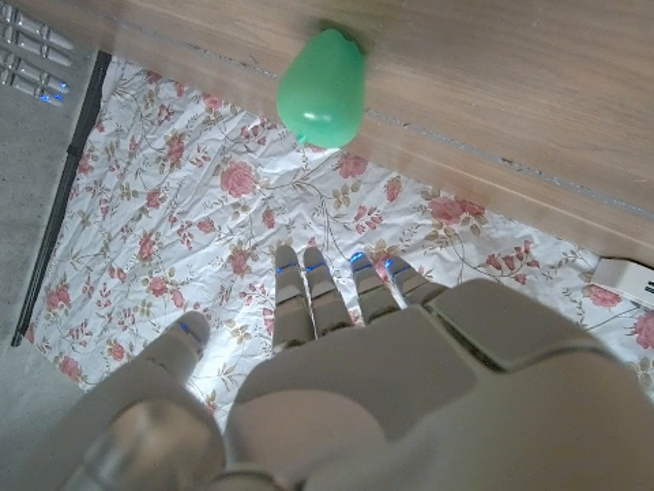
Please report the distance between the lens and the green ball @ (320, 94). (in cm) ~22.1 cm
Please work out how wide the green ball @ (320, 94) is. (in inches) ~2.5 in
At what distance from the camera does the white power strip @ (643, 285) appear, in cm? ~45.4 cm
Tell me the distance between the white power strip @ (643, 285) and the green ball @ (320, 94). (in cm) ~55.1 cm
